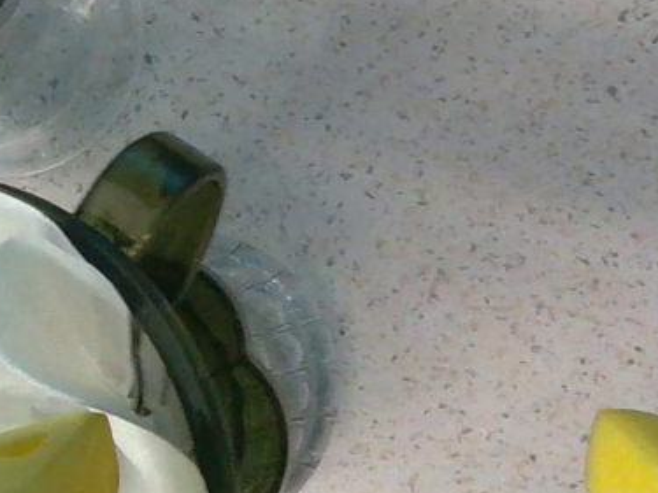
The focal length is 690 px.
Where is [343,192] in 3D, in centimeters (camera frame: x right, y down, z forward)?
(0.6, -2.2, 27.3)

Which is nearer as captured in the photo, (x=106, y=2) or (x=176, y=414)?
(x=176, y=414)

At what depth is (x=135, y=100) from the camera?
0.284 metres

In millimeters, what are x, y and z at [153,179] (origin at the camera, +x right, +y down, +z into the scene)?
(-30, -11, 117)

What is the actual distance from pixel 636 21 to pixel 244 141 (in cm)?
16.5

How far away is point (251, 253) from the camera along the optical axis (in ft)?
0.902

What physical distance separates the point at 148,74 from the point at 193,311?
14.8 centimetres

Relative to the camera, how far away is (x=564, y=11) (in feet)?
0.883

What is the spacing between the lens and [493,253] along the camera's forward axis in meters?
0.266

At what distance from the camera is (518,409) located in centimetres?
26.2

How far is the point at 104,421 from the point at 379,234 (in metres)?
0.187

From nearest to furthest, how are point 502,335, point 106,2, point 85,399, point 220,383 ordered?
1. point 85,399
2. point 220,383
3. point 502,335
4. point 106,2

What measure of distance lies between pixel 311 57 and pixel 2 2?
0.125 m

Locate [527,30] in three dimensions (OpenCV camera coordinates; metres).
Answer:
(0.080, -0.087, 0.270)

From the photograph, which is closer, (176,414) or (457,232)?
(176,414)

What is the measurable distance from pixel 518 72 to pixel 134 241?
0.202 meters

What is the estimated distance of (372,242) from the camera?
0.888 ft

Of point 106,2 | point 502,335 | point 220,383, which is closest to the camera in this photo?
point 220,383

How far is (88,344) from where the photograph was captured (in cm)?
9.5

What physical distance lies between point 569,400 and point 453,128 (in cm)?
11.2

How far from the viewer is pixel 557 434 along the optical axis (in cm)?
26.0

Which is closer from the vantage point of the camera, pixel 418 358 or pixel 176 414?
pixel 176 414

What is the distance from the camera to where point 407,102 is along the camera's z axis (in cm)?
27.3
